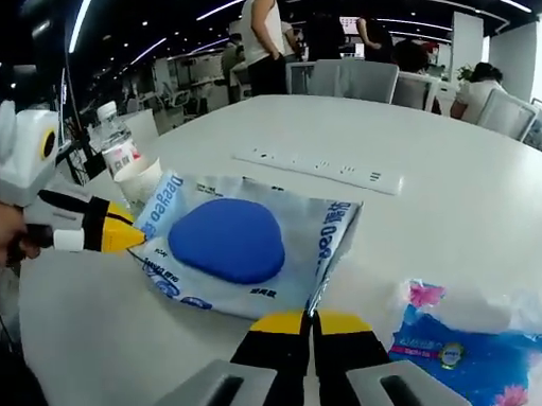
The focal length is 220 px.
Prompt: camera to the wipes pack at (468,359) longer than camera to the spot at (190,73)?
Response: nope

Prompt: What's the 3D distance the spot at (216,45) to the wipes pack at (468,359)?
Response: 603.2 cm

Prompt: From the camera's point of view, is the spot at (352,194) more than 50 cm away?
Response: nope

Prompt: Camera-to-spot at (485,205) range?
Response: Around 22.1 cm.

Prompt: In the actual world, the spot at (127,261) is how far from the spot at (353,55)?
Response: 324.0 cm or so.

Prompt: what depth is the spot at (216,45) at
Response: Looks like 437.1 cm.

